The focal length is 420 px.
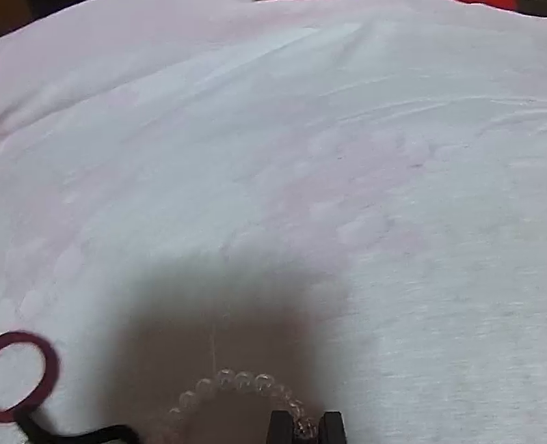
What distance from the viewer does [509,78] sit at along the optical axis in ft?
0.90

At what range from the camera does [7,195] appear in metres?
0.29

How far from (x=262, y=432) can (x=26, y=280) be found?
16.3 cm

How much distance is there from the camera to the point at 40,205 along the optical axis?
25.7cm

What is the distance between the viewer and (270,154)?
0.23 metres

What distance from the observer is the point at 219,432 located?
128 millimetres

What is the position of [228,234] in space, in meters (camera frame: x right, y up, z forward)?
(-0.021, -0.006, 0.193)

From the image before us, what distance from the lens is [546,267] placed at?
147mm

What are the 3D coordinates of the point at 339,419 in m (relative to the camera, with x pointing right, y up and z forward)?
(0.018, -0.054, 0.105)

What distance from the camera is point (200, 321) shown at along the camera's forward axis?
16.2cm

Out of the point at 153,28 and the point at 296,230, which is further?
the point at 153,28

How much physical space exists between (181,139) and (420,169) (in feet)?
0.49

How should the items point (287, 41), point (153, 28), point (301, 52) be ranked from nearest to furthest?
point (301, 52), point (287, 41), point (153, 28)

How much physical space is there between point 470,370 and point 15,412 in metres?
0.19

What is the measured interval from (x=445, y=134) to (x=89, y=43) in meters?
0.41

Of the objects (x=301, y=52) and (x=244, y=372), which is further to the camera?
(x=301, y=52)

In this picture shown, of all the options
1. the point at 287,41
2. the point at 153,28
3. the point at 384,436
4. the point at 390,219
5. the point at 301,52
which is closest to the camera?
the point at 384,436

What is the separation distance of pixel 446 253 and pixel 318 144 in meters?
0.10

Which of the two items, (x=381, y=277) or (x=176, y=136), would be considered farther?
(x=176, y=136)

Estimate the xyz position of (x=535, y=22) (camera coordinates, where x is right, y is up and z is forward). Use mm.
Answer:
(307, 268, 404)

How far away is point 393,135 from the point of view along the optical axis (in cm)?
22.6

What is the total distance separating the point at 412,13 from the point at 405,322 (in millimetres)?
400

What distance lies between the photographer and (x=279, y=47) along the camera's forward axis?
14.77 inches
